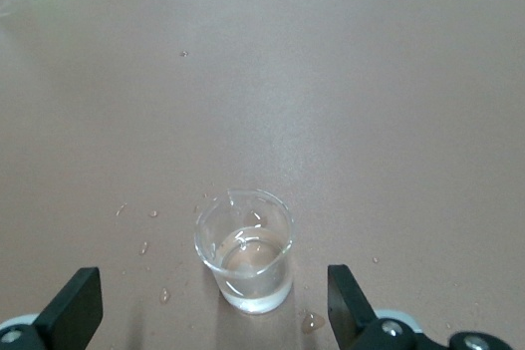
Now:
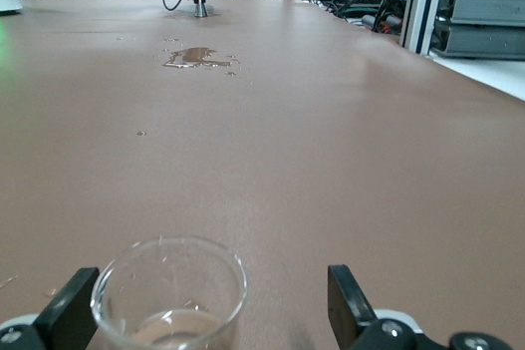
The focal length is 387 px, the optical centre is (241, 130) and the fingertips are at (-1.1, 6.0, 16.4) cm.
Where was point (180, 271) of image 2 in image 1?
[244, 208]
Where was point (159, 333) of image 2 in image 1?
[236, 243]
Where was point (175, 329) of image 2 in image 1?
[246, 239]
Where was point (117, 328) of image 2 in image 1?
[211, 250]
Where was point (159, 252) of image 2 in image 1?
[229, 200]
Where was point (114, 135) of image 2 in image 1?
[160, 59]
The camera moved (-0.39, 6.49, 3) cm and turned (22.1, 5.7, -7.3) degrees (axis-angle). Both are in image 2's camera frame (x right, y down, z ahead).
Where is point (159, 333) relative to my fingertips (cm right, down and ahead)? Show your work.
In image 1: (236, 243)
Lens distortion: small
Corrected for the turn = (236, 243) rotated by (-22.1, -5.7, 7.3) degrees = (163, 433)
Shift in y = 433 − 333 = 100 px
Pixels from centre = 433 − 130 = 303 px
Depth = (focal length × move down − pixels from centre × move ahead) / shift = (387 × 6.49 − 303 × 3) / 100 = (2511.63 − 909) / 100 = 1602.63 / 100 = 16.0 cm
Right of the camera = (x − centre x) × depth / focal length = (159 − 241) × 16.0 / 387 = -3.4 cm
Down from the camera = (y − centre y) × depth / focal length = (333 − 130) × 16.0 / 387 = 8.4 cm
From the fingertips = (right, down, depth) − fingertips = (-3.4, 8.4, 16.0) − (-1.1, 6.0, 16.4) = (-2.3, 2.4, -0.4) cm
Is that point where the fingertips would close? no
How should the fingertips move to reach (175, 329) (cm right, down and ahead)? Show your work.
In image 1: (246, 239)
Lens distortion: small
Corrected for the turn = (246, 239) rotated by (-22.1, -5.7, 7.3) degrees = (176, 428)
Shift in y = 428 − 329 = 99 px
Pixels from centre = 428 − 130 = 298 px
Depth = (focal length × move down − pixels from centre × move ahead) / shift = (387 × 6.49 − 298 × 3) / 99 = (2511.63 − 894) / 99 = 1617.63 / 99 = 16.3 cm
Right of the camera = (x − centre x) × depth / focal length = (175 − 241) × 16.3 / 387 = -2.8 cm
Down from the camera = (y − centre y) × depth / focal length = (329 − 130) × 16.3 / 387 = 8.4 cm
From the fingertips = (right, down, depth) − fingertips = (-2.8, 8.4, 16.3) − (-1.1, 6.0, 16.4) = (-1.7, 2.4, -0.1) cm
Is that point where the fingertips would close? no
